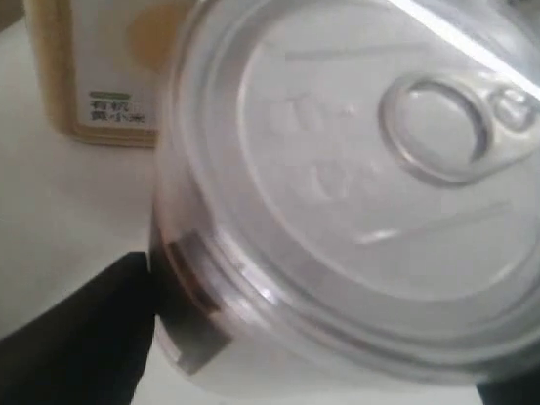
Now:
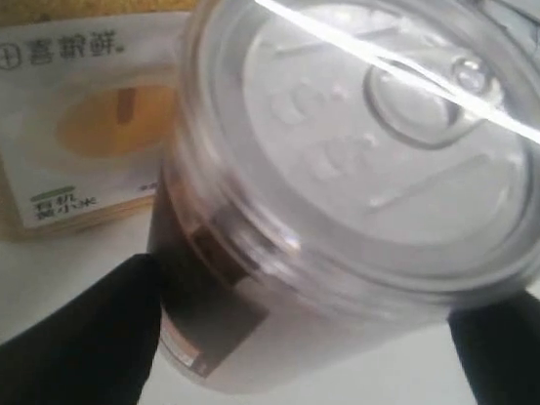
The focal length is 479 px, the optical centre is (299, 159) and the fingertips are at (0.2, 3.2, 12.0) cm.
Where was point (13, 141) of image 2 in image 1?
[86, 28]
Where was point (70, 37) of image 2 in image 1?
out of view
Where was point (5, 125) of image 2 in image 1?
[83, 8]
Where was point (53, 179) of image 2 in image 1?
[113, 80]
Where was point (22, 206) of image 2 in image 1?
[81, 99]
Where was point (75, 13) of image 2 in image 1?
out of view
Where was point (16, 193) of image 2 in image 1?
[78, 84]
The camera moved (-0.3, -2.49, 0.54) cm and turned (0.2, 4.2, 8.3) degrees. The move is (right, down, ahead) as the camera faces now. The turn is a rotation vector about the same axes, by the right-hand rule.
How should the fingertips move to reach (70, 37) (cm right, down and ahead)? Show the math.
Match in image 1: out of view, so can't triangulate
Depth by eye ≈ 10.4 cm
Right of the camera = (x - centre x) × depth / focal length = (70 - 299) × 10.4 / 479 = -5.0 cm
Down from the camera = (y - centre y) × depth / focal length = (37 - 159) × 10.4 / 479 = -2.6 cm
Offset = (right, down, depth) - fingertips = (-5.0, -2.6, 10.4) - (0.2, 3.2, 12.0) = (-5.2, -5.8, -1.6) cm
Is that point where the fingertips would close? no
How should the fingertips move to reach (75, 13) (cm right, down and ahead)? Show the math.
Match in image 1: out of view, so can't triangulate
Depth by eye ≈ 10.0 cm
Right of the camera = (x - centre x) × depth / focal length = (75 - 299) × 10.0 / 479 = -4.7 cm
Down from the camera = (y - centre y) × depth / focal length = (13 - 159) × 10.0 / 479 = -3.0 cm
Offset = (right, down, depth) - fingertips = (-4.7, -3.0, 10.0) - (0.2, 3.2, 12.0) = (-4.9, -6.2, -2.0) cm
Is that point where the fingertips would close? no
